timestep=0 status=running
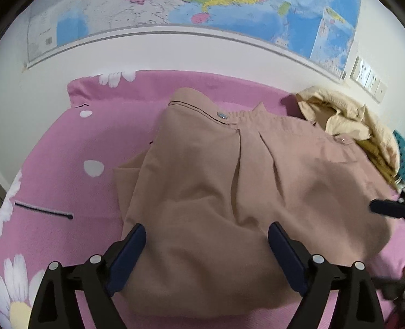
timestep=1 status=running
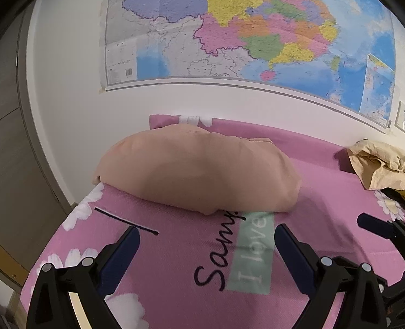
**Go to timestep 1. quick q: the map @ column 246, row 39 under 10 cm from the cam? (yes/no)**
no

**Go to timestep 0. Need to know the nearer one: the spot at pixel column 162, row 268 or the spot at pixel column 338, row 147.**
the spot at pixel column 162, row 268

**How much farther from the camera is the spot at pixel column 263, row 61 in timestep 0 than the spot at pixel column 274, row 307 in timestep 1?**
20.9 cm

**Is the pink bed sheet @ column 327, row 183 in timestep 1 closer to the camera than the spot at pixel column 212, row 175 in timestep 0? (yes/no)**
no

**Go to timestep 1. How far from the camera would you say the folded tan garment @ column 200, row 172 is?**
22.7 cm

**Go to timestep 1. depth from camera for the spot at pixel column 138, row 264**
15.7 cm

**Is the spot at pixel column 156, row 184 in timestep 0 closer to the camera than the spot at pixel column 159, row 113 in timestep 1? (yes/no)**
yes

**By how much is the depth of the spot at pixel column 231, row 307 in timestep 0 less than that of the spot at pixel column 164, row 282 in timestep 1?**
6.3 cm

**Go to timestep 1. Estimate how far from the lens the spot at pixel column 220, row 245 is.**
18.2 cm

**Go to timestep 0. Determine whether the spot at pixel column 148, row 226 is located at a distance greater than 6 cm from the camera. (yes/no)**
yes

